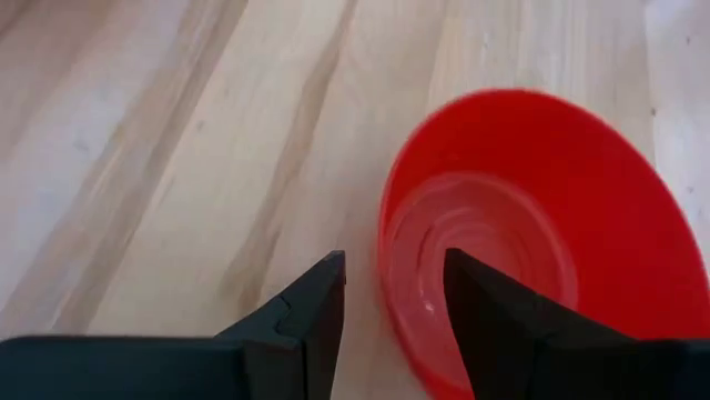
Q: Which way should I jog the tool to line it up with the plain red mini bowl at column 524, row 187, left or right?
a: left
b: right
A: b
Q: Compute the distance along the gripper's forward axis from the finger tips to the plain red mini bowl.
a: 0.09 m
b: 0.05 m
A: b
